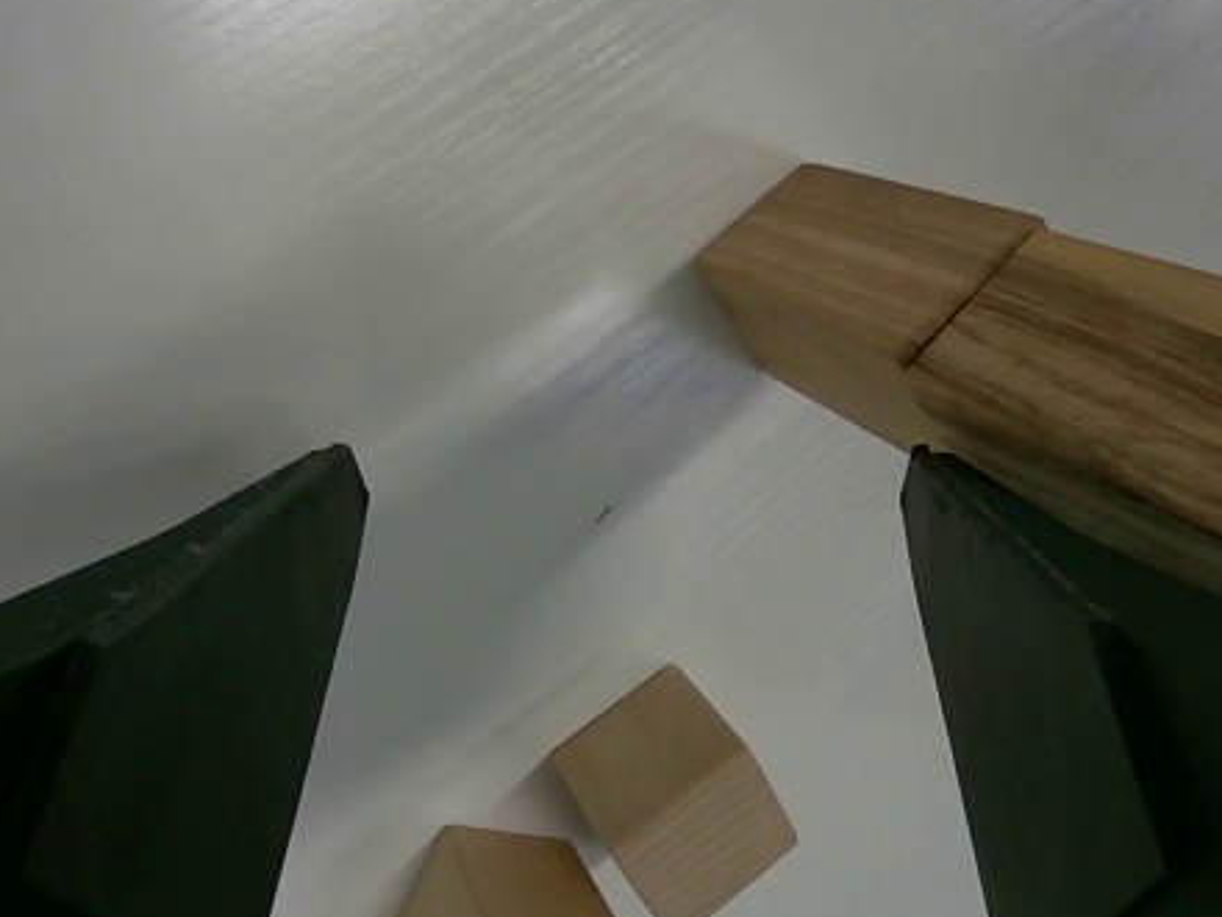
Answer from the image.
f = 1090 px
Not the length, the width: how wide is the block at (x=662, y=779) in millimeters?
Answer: Looks like 29mm.
